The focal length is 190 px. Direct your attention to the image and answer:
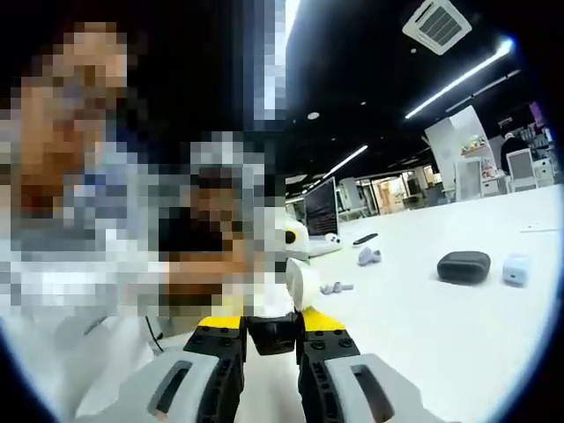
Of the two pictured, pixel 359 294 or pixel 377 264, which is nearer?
pixel 359 294

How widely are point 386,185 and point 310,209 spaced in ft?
15.758

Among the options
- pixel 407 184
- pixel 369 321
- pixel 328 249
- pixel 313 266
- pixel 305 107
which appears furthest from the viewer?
pixel 407 184

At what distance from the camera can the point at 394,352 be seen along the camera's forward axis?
107mm

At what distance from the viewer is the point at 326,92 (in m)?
2.264

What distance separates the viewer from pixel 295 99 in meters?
2.353

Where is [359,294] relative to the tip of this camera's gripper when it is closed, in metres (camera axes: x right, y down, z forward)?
(0.119, 0.055, 0.121)

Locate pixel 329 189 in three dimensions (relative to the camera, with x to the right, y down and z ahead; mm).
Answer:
(222, -134, 727)

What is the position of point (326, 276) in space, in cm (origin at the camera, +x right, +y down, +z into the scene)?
(11.4, 11.8, 38.8)

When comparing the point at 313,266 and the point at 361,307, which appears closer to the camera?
the point at 361,307

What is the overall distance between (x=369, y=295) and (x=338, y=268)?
180mm

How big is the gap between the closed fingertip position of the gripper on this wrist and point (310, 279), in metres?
0.039

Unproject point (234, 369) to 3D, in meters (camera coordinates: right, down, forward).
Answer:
(-0.015, 0.057, 0.055)

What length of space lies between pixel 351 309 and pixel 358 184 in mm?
5228

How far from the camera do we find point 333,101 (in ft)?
8.095

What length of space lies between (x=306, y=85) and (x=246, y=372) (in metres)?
2.904

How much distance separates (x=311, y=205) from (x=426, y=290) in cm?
77.2

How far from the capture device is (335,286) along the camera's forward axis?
28.9 centimetres

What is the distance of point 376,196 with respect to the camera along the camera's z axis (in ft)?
15.330

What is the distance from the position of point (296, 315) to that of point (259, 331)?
2.2 cm

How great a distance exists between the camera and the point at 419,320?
5.11 inches

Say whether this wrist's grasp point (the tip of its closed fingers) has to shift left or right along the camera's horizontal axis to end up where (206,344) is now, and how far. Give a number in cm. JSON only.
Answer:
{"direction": "left", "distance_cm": 4.1}

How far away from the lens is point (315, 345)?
0.215ft

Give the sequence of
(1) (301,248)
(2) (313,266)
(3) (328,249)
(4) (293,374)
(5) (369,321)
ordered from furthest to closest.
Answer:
(3) (328,249), (2) (313,266), (1) (301,248), (5) (369,321), (4) (293,374)

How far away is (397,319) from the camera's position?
152 mm

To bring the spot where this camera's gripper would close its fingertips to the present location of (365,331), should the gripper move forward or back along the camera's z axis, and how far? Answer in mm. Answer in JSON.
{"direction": "forward", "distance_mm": 30}

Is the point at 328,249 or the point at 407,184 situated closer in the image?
the point at 328,249
